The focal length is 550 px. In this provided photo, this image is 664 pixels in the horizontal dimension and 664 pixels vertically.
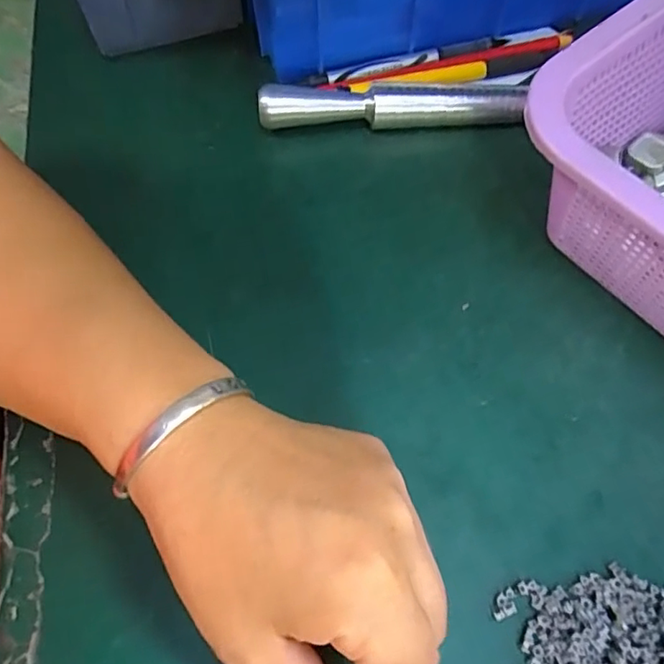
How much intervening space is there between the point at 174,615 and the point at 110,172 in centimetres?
21.8

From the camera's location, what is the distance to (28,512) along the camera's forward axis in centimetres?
21.8

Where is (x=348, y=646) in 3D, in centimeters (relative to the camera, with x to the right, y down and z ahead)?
(0.4, 8.4, 14.7)

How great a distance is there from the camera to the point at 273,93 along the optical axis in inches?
11.44

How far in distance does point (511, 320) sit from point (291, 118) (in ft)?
0.52

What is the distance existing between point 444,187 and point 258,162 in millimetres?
102

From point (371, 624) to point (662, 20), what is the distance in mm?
253

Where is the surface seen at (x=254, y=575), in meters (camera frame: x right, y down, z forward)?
(-0.021, 0.066, 0.148)

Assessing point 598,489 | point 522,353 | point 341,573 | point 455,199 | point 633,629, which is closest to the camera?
point 341,573

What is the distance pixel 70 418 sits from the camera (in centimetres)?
18.2

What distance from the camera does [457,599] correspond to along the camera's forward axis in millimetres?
205

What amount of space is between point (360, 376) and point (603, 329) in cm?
11.4

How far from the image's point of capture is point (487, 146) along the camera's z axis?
30.2 cm

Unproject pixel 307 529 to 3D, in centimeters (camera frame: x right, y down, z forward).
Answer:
(-0.7, 5.4, 15.1)

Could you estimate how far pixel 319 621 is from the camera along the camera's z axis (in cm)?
14.6

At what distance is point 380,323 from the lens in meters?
0.25

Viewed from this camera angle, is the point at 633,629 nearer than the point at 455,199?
Yes

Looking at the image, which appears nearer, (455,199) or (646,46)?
(646,46)

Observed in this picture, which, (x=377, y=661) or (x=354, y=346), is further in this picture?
(x=354, y=346)

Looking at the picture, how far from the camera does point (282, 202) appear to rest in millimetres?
292

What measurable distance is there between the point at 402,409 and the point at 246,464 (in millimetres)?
90

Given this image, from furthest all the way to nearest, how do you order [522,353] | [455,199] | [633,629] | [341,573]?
[455,199]
[522,353]
[633,629]
[341,573]

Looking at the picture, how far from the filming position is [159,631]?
7.82 inches
